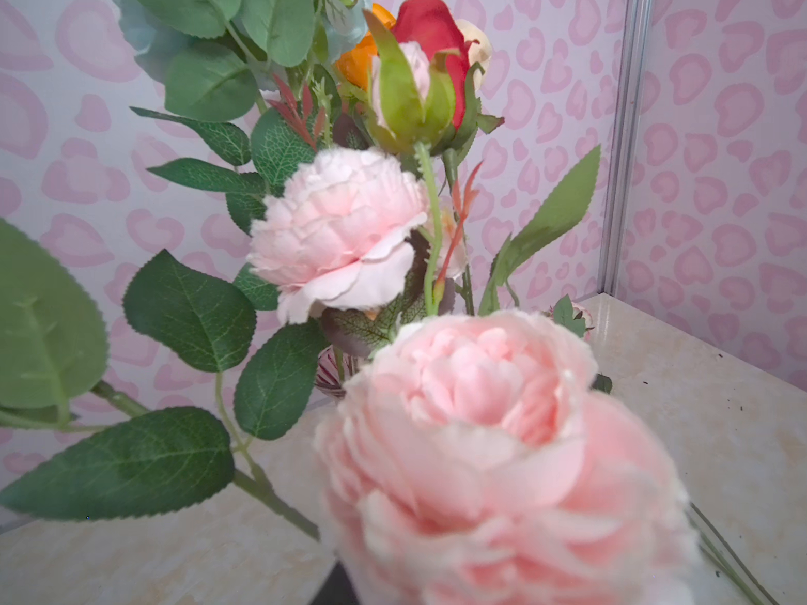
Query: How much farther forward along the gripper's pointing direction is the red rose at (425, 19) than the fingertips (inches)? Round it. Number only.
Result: 5
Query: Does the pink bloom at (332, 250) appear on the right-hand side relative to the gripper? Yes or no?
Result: No
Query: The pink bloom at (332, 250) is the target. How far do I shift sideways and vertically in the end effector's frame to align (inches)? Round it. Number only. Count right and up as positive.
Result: (-1, 2)
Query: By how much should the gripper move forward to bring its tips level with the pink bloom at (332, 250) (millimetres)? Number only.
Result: 44
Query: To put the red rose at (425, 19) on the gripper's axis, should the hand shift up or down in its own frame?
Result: up
